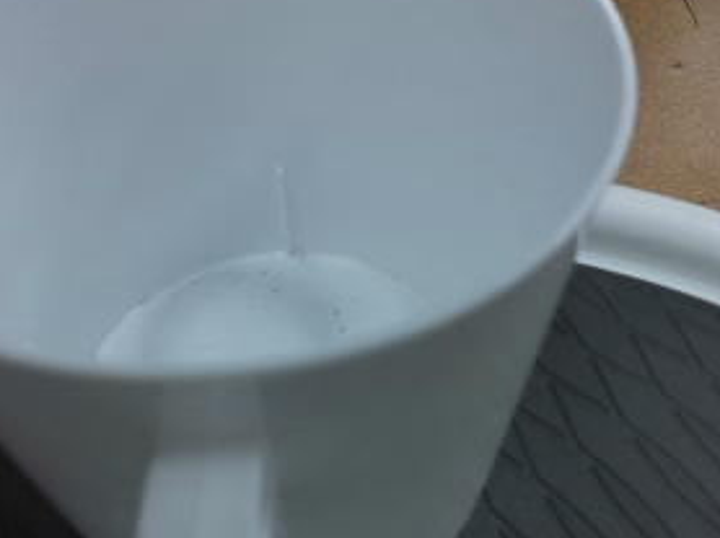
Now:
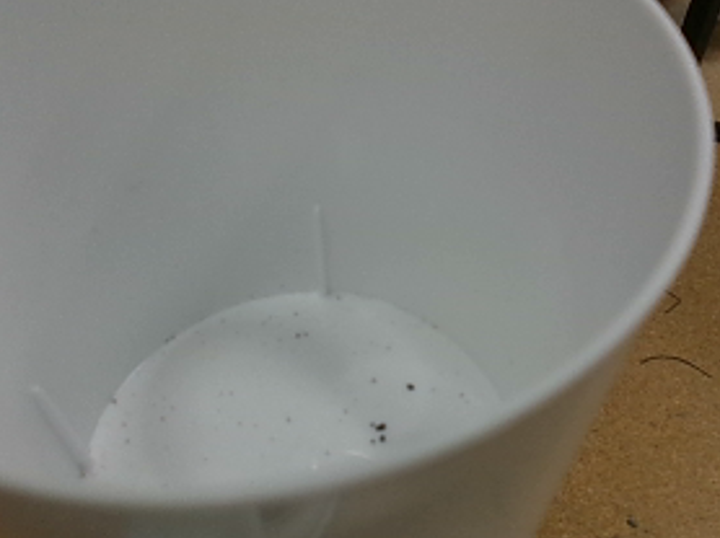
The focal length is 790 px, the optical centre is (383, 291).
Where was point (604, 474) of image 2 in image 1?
out of view
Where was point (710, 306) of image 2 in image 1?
out of view
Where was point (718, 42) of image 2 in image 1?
out of view
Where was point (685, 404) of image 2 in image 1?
out of view
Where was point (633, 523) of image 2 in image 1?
out of view
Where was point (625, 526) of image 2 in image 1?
out of view
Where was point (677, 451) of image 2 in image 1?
out of view
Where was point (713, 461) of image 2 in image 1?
out of view
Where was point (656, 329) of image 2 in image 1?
out of view
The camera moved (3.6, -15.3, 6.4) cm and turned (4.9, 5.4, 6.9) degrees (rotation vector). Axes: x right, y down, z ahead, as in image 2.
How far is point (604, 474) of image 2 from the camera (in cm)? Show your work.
Match in image 1: out of view, so can't triangulate
Depth: about 41.6 cm
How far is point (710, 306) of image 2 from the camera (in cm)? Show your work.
Match in image 1: out of view, so can't triangulate
Depth: about 50.4 cm
